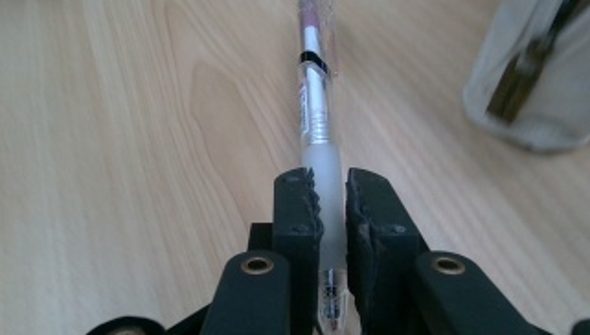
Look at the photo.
How far back is the spot at (59, 304) relative to the spot at (340, 284), as seen by the camera, in mm? Answer: 37
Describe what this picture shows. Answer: A black two-jawed gripper is positioned around a pen on a light wood-grain surface, with a pale translucent container at the upper right.
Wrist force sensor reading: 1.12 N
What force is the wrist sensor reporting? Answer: 1.12 N
quick q: the spot at (214, 61) farther from cam than the spot at (136, 247)? Answer: yes
So which is further, the point at (568, 59) or the table at (90, 142)? Answer: table
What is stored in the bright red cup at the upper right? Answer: The cup isn't red; it's a pale, translucent colour.
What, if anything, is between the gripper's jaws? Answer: A pen with a clear and whitish barrel is between the jaws.
